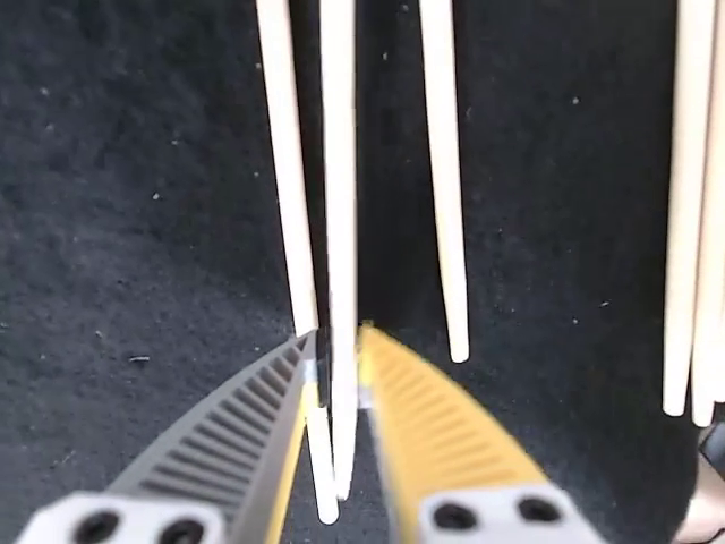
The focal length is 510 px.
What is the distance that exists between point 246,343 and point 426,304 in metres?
0.05

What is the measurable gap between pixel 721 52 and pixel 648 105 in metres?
0.02

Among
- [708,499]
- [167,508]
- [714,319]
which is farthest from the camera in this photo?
[708,499]

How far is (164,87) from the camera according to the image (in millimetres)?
113

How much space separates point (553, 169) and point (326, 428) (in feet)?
0.28

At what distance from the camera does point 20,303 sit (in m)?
0.14

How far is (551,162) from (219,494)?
3.69 inches

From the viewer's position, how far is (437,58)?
0.11 meters

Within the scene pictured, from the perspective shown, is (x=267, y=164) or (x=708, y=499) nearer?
(x=267, y=164)

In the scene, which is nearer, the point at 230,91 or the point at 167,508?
the point at 167,508

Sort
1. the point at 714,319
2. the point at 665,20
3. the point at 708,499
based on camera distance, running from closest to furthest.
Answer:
the point at 665,20, the point at 714,319, the point at 708,499

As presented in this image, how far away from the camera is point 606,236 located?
12.0 cm

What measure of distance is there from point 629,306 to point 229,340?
4.02 inches

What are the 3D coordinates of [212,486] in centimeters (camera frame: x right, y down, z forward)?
(-2.2, 3.5, 8.1)

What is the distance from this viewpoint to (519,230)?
0.12 m

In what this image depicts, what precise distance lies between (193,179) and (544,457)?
121 millimetres

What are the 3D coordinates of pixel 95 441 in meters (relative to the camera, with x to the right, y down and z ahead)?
(-0.077, 0.053, 0.156)

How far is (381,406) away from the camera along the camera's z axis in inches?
4.06

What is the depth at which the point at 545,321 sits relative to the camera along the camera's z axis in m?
0.13

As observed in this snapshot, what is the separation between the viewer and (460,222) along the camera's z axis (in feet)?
0.39

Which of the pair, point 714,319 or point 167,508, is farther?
point 714,319

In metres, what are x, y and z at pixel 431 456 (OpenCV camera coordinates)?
(0.014, 0.033, 0.089)

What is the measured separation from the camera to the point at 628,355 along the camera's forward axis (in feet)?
0.43
